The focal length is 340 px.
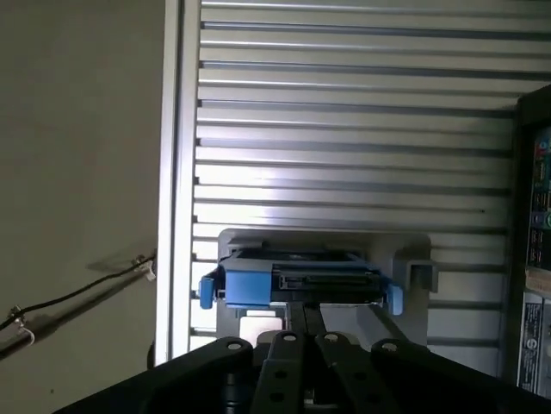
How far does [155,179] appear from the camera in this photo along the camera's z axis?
3.861 feet

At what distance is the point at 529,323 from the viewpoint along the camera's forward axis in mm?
319

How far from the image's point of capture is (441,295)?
351 millimetres

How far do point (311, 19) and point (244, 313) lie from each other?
12.00 inches

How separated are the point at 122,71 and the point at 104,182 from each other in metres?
0.391

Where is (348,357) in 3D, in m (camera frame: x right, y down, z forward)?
(0.021, 0.041, 0.096)

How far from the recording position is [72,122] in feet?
3.893

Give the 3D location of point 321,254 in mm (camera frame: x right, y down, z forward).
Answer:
(43, 39, 317)

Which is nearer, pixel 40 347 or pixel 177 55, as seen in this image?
pixel 177 55

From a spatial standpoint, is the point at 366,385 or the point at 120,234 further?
the point at 120,234

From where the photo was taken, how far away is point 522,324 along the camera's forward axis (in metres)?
0.326

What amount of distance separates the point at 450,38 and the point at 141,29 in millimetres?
1135

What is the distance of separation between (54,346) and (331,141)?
4.275ft

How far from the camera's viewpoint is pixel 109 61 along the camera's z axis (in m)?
1.176

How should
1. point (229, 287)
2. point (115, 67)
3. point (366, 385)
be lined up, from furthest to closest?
point (115, 67), point (229, 287), point (366, 385)

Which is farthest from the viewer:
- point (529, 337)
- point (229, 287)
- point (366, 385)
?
point (529, 337)

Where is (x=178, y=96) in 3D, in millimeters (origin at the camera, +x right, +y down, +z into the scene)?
(-101, -121, 356)

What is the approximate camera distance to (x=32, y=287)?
47.05 inches

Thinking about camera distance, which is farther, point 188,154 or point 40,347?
point 40,347

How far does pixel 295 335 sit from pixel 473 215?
31.1 cm

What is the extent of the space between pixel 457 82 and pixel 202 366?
37.2 centimetres

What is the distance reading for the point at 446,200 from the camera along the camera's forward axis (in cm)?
35.0

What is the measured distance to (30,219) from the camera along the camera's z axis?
1192 mm
